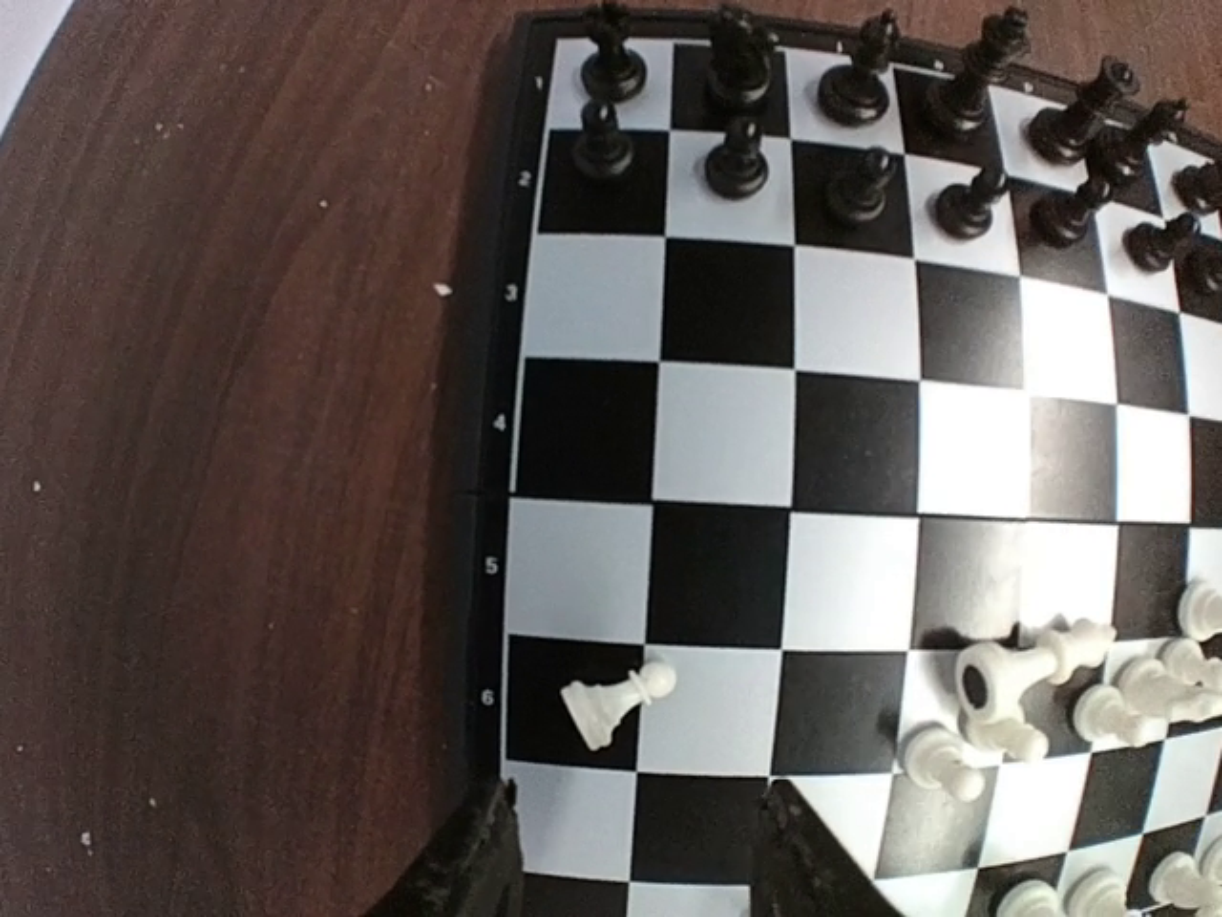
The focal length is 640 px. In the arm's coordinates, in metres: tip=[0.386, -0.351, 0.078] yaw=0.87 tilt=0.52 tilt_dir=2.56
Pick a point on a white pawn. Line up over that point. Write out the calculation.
White pawn: at (596, 705)
Where the gripper would land: (649, 725)
Error right in the picture ≈ -0.011 m
Error up in the picture ≈ 0.008 m
Picture right, in the arm's axes = (cos(yaw), sin(yaw)) = (cos(0.87), sin(0.87)) = (0.645, 0.764)
Picture up, in the arm's axes = (-sin(yaw), cos(yaw)) = (-0.764, 0.645)
Move = error right × picture right + error up × picture up = -0.011 × (0.645, 0.764) + 0.008 × (-0.764, 0.645) = (-0.013, -0.003) m
Target = tip + move = (0.386, -0.351) + (-0.013, -0.003) = (0.373, -0.354) m
Length of the move = √((-0.013)² + (-0.003)²) = 0.013 m
Lined up before moving (within 0.02 m)? 0.013 < 0.02, so yes
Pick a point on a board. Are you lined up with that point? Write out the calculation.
Board: at (799, 457)
Where the gripper would land: (649, 725)
Error right in the picture ≈ 0.034 m
Error up in the picture ≈ 0.063 m
Picture right, in the arm's axes = (cos(yaw), sin(yaw)) = (cos(0.87), sin(0.87)) = (0.645, 0.764)
Picture up, in the arm's axes = (-sin(yaw), cos(yaw)) = (-0.764, 0.645)
Move = error right × picture right + error up × picture up = 0.034 × (0.645, 0.764) + 0.063 × (-0.764, 0.645) = (-0.026, 0.067) m
Target = tip + move = (0.386, -0.351) + (-0.026, 0.067) = (0.360, -0.284) m
Length of the move = √((-0.026)² + 0.067²) = 0.072 m
Lined up (within 0.02 m)? 0.072 ≥ 0.02, so no
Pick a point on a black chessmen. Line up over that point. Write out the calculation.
Black chessmen: at (854, 96)
Where the gripper would land: (649, 725)
Error right in the picture ≈ 0.054 m
Error up in the picture ≈ 0.155 m
Picture right, in the arm's axes = (cos(yaw), sin(yaw)) = (cos(0.87), sin(0.87)) = (0.645, 0.764)
Picture up, in the arm's axes = (-sin(yaw), cos(yaw)) = (-0.764, 0.645)
Move = error right × picture right + error up × picture up = 0.054 × (0.645, 0.764) + 0.155 × (-0.764, 0.645) = (-0.084, 0.141) m
Target = tip + move = (0.386, -0.351) + (-0.084, 0.141) = (0.302, -0.210) m
Length of the move = √((-0.084)² + 0.141²) = 0.164 m
Lined up before moving (within 0.02 m)? 0.164 ≥ 0.02, so no
